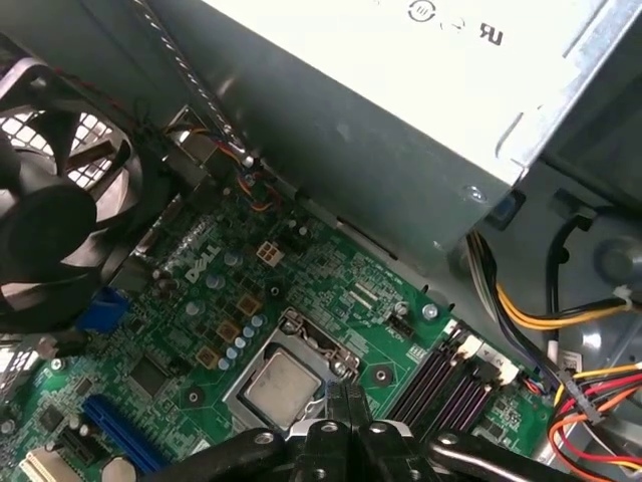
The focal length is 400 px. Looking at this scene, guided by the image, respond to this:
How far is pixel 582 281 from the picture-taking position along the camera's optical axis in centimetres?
22.0

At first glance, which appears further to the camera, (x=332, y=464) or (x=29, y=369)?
(x=29, y=369)

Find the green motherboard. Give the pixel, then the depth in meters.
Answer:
(331, 276), 0.228 meters

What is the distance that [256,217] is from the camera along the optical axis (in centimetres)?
24.0

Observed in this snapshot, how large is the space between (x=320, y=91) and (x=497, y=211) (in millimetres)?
163

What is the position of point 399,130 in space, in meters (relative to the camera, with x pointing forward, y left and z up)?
(0.095, -0.019, 0.028)

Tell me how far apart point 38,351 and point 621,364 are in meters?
0.313

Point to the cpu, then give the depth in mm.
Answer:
(282,388), 214 mm

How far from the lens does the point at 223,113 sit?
0.208 m

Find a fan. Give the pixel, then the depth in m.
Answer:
(50,222), 0.144 m

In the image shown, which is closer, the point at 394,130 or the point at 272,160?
the point at 394,130

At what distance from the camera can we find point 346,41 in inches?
3.80

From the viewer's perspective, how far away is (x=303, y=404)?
0.212 m

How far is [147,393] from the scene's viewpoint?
0.226 m

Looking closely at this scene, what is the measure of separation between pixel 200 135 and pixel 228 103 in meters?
0.051

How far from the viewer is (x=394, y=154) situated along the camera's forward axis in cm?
10.9

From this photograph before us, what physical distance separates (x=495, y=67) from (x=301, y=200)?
0.165 metres

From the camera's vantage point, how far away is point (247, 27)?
0.333 ft

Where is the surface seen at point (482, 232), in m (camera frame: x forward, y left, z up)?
(0.231, -0.094, 0.008)
